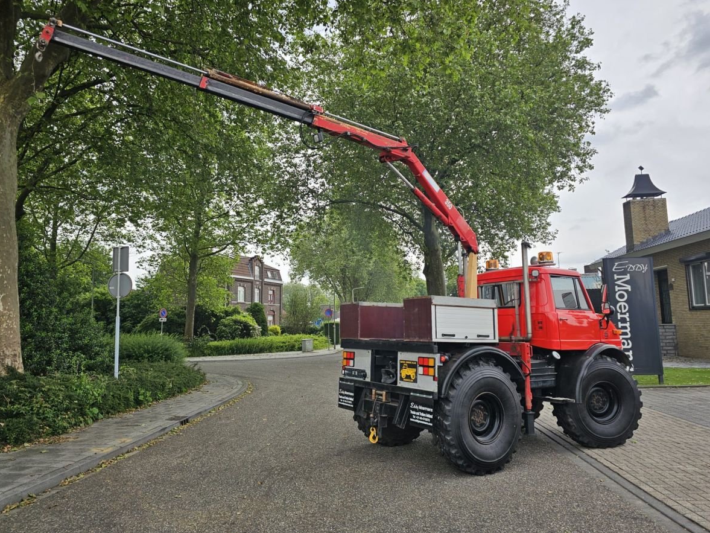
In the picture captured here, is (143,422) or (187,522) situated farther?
(143,422)

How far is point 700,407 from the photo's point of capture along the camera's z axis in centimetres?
858

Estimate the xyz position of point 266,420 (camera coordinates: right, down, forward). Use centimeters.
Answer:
(-151, 261, 820)

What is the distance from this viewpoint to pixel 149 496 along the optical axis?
4451mm

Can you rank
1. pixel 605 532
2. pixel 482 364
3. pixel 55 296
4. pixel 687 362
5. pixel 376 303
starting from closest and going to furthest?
pixel 605 532 → pixel 482 364 → pixel 376 303 → pixel 55 296 → pixel 687 362

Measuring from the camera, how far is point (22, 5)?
7.80 meters

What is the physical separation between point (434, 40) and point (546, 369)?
598 centimetres

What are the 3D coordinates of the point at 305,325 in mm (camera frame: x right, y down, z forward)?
(-3704, 4415, 36121)

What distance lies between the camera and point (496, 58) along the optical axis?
18.3 m

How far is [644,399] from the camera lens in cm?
938

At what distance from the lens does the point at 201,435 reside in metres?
7.12

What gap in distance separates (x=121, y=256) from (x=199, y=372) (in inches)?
168

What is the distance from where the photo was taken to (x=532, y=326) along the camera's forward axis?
20.6 feet

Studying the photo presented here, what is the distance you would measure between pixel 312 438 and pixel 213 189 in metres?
8.58

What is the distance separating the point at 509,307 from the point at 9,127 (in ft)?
26.2

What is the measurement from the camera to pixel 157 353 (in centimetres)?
1287

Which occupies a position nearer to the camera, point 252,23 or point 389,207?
point 252,23

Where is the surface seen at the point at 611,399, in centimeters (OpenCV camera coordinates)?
(337, 175, 645)

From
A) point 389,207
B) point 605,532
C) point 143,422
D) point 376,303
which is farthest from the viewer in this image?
point 389,207

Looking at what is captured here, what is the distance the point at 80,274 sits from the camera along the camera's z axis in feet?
85.1

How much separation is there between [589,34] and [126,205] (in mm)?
18623

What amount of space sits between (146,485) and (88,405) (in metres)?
3.35

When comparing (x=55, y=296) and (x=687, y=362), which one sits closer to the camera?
(x=55, y=296)
